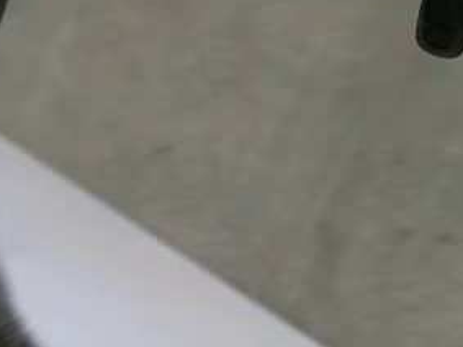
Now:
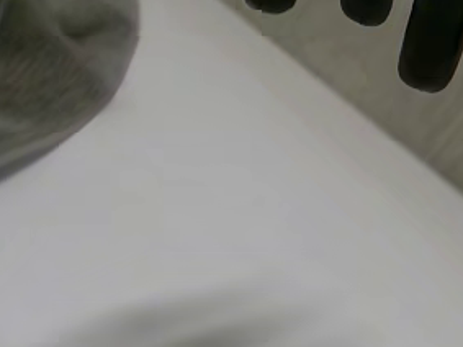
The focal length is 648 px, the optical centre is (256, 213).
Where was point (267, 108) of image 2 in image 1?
[102, 298]
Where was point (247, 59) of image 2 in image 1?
[83, 238]
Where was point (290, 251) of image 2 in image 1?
out of view
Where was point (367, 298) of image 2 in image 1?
out of view
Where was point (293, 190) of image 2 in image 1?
out of view
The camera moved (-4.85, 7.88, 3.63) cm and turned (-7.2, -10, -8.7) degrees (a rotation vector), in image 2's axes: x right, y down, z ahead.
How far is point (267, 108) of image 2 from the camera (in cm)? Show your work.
In image 1: (102, 298)
Lens distortion: small
Corrected for the turn = (102, 298) rotated by (7.2, 10, 8.7) degrees = (214, 200)
Shift in y = 200 − 108 = 92 px
Pixels from centre = 200 − 213 = -13 px
Depth = (focal length × move down − pixels from centre × move ahead) / shift = (648 × 7.88 − (-13) × 3.63) / 92 = (5106.24 − (-47.19)) / 92 = 5153.43 / 92 = 56.0 cm
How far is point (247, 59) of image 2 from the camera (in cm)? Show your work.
In image 1: (83, 238)
Lens distortion: small
Corrected for the turn = (83, 238) rotated by (7.2, 10, 8.7) degrees = (203, 140)
Shift in y = 140 − 59 = 81 px
Pixels from centre = 140 − 213 = -73 px
Depth = (focal length × move down − pixels from centre × move ahead) / shift = (648 × 7.88 − (-73) × 3.63) / 81 = (5106.24 − (-264.99)) / 81 = 5371.23 / 81 = 66.3 cm
